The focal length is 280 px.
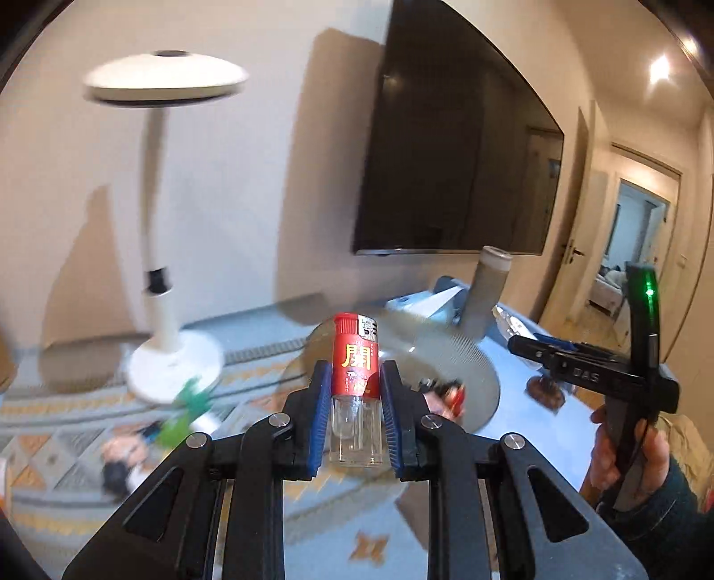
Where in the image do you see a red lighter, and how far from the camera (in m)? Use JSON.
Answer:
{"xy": [354, 352], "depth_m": 0.124}

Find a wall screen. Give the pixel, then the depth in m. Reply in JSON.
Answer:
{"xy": [459, 147], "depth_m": 0.449}

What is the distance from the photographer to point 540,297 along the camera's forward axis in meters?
1.613

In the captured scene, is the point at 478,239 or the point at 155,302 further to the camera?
the point at 478,239

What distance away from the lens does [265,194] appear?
40.4 centimetres

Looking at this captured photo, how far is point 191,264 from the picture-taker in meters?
0.382

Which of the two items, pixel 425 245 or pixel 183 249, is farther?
pixel 425 245

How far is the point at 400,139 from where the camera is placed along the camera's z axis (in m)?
0.379

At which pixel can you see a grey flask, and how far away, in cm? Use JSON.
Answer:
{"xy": [484, 290], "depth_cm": 50.7}

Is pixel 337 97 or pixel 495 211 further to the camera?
pixel 495 211

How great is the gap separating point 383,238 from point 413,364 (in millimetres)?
211

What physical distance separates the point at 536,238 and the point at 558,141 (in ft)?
1.327

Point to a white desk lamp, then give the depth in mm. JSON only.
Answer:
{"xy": [174, 357], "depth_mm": 337}

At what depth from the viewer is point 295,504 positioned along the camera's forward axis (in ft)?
0.701

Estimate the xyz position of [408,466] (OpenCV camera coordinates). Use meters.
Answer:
(0.015, 0.045, 0.062)

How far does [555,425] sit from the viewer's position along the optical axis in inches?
13.19

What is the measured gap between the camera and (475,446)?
0.210 ft

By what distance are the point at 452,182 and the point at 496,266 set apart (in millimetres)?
185

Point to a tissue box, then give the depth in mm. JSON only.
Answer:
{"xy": [419, 303], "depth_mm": 526}

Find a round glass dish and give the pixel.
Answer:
[450, 357]

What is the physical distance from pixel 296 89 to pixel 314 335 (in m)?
0.386

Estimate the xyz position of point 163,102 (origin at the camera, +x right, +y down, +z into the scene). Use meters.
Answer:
(-0.142, -0.146, 0.127)

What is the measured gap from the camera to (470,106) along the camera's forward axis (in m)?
0.415
